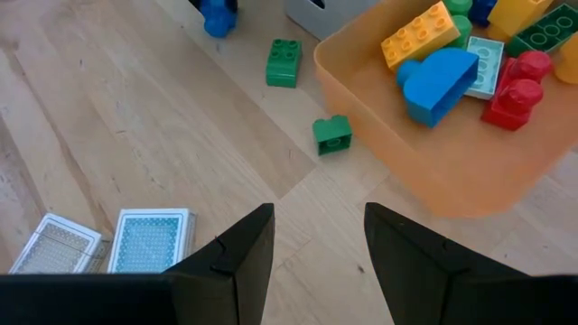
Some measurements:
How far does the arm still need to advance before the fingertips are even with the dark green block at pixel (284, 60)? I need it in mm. 228mm
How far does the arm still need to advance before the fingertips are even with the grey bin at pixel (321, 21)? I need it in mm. 233mm
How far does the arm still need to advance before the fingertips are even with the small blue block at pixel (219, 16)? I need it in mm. 272mm
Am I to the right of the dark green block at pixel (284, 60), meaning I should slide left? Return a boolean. true
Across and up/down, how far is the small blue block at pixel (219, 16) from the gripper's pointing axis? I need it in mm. 91mm left, 98mm up
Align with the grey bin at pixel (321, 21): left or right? right
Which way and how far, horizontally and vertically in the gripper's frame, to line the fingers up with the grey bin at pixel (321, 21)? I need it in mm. 21mm right, 89mm up
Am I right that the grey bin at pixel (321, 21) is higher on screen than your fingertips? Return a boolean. true
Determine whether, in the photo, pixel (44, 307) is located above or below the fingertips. below
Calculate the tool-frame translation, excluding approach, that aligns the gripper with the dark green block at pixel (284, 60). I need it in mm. 18mm left, 51mm up
